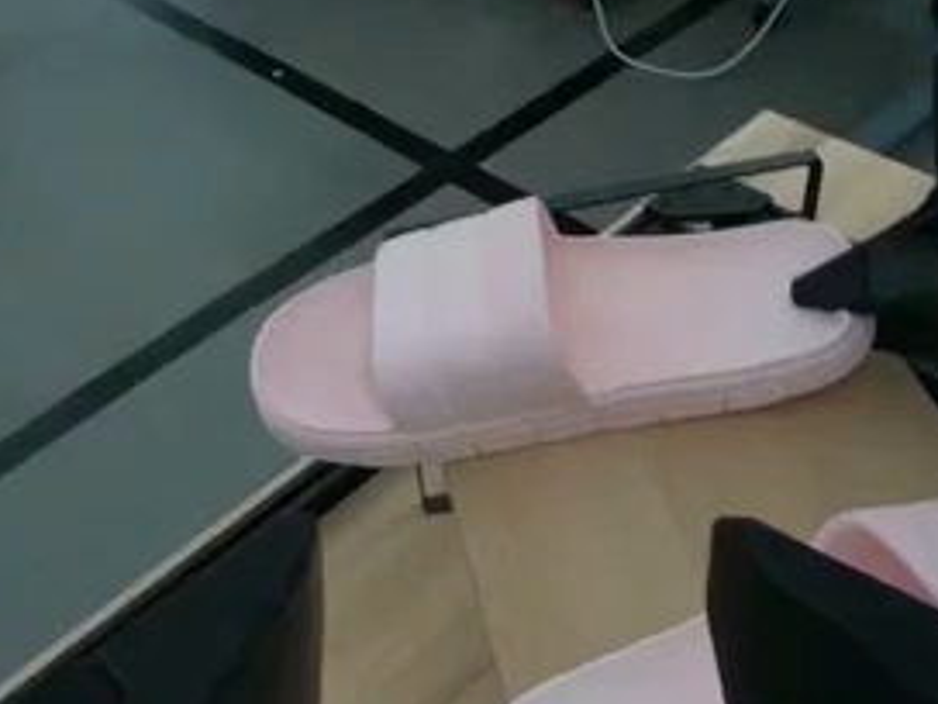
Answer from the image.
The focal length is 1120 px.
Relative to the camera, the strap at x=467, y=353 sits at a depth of 41.1 cm.
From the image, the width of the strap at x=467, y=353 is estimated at 6.8 cm.
